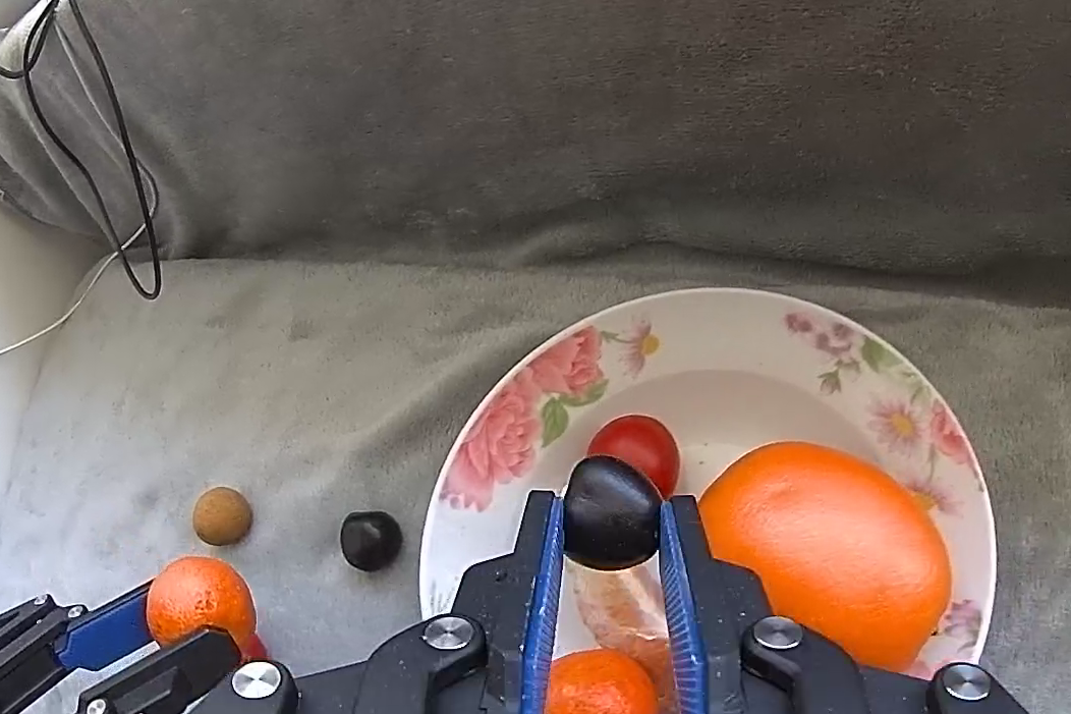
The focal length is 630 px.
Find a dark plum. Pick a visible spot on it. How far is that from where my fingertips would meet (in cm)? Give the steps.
Where the fingertips would meet: at (608, 526), depth ≈ 12.9 cm
Dark plum: at (612, 526), depth ≈ 11.7 cm
Forward = object depth - fingertip depth = 11.7 - 12.9 = -1.2 cm
Right of the fingertips ≈ 0.1 cm
Down from the fingertips ≈ -0.3 cm
Total distance = √(forward² + right² + down²) = √((-1.2)² + 0.1² + (-0.3)²) = 1.2 cm
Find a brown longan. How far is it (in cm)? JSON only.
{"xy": [223, 515], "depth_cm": 23.6}
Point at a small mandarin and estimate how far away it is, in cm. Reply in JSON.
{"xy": [595, 709], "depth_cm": 14.5}
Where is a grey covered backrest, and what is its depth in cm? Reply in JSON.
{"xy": [701, 16], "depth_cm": 15.8}
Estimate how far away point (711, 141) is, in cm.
20.4
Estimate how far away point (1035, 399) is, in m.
0.192
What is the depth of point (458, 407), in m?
0.245
